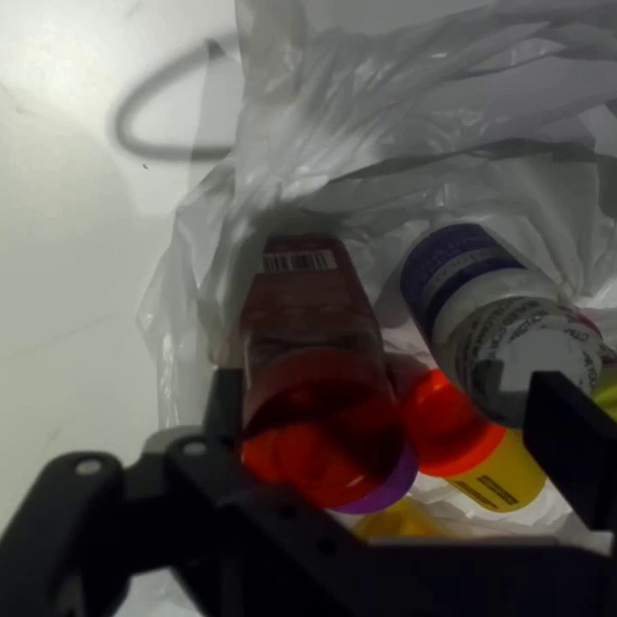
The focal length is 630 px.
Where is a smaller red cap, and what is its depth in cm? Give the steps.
Pixel: (457, 438)
Edge pixels: (404, 398), (478, 463)
Span in pixels = sqrt((478 - 404)^2 + (463 - 398)^2) = 98 px
Real span ≈ 4.1 cm
Depth = focal length * real span / span in pixels = 630 * 4.1 / 98 = 26.4 cm
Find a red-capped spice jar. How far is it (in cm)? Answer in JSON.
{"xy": [323, 444], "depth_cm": 17.5}
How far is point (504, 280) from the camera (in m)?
0.199
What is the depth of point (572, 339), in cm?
18.4
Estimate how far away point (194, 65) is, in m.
0.224
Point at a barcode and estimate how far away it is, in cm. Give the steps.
Pixel: (300, 260)
Edge pixels: (263, 264), (334, 259)
Span in pixels = sqrt((334 - 263)^2 + (264 - 259)^2) = 71 px
Real span ≈ 2.6 cm
Depth = focal length * real span / span in pixels = 630 * 2.6 / 71 = 23.1 cm
